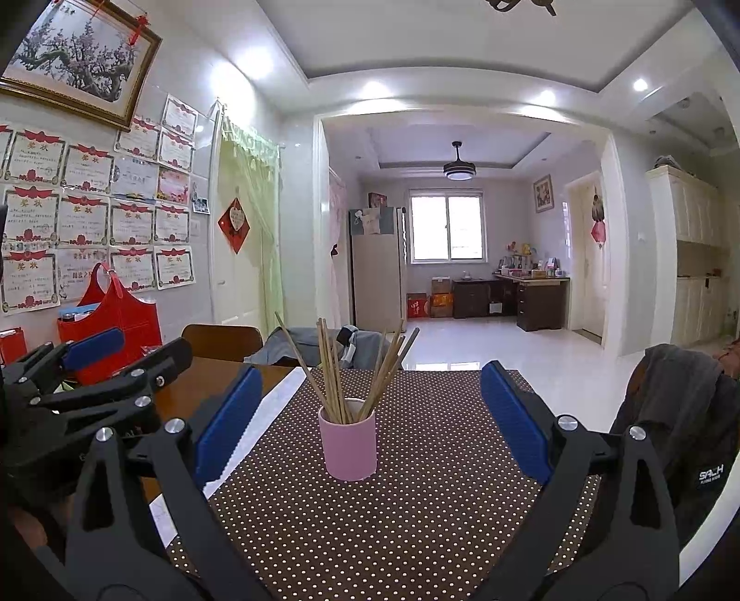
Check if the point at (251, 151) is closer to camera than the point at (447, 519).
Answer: no
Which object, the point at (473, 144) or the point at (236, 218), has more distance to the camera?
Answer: the point at (473, 144)
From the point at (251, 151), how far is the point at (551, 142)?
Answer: around 355 cm
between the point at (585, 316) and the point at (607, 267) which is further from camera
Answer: the point at (585, 316)
